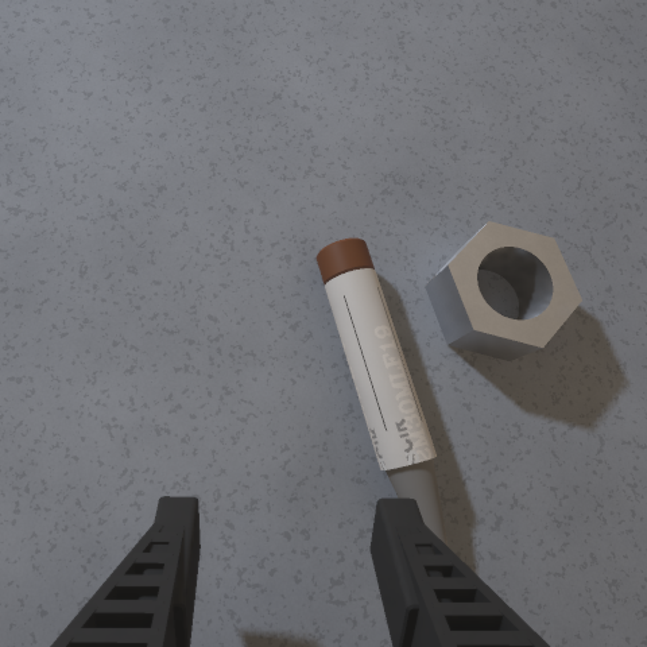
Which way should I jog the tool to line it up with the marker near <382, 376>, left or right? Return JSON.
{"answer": "right"}

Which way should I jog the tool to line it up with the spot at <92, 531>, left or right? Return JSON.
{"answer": "left"}

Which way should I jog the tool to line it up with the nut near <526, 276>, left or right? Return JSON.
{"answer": "right"}

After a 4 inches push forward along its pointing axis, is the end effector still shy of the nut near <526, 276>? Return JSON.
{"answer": false}

